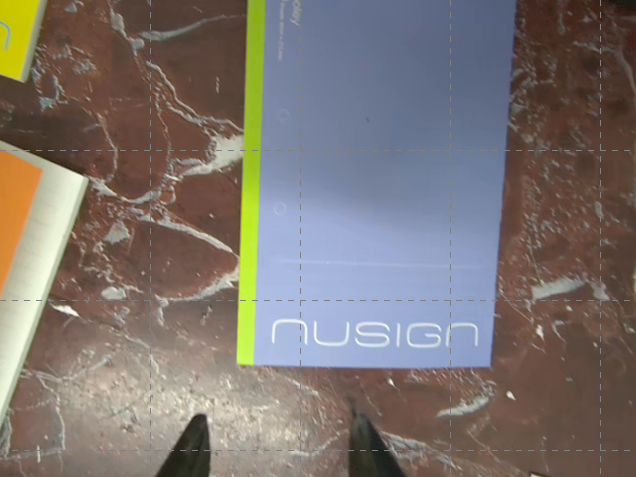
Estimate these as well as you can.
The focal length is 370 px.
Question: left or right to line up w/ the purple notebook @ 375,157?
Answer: right

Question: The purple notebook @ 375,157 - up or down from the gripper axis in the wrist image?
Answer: up

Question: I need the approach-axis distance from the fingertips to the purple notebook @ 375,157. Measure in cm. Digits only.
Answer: 14

